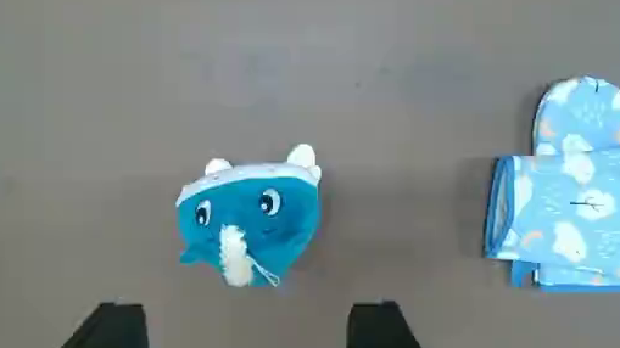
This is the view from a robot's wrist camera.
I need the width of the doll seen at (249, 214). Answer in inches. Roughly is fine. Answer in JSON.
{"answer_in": 5}
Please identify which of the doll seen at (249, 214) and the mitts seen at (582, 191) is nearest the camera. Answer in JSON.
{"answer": "doll"}
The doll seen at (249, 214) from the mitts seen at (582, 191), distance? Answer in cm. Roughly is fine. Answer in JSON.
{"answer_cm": 41}
